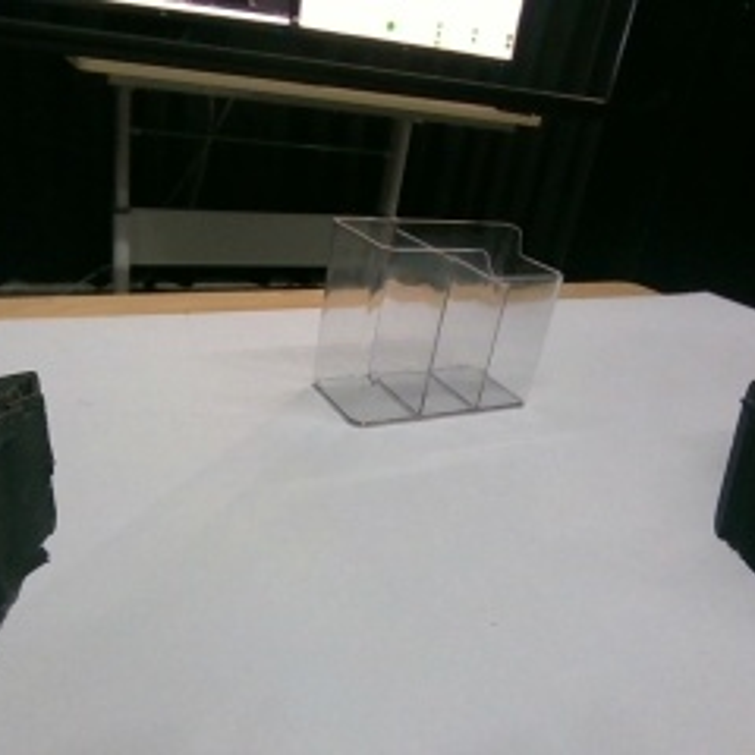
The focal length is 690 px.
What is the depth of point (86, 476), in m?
0.304
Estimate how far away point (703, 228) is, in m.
1.508
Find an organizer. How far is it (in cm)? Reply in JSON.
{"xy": [438, 290], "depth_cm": 36.2}
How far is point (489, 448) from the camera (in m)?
0.376
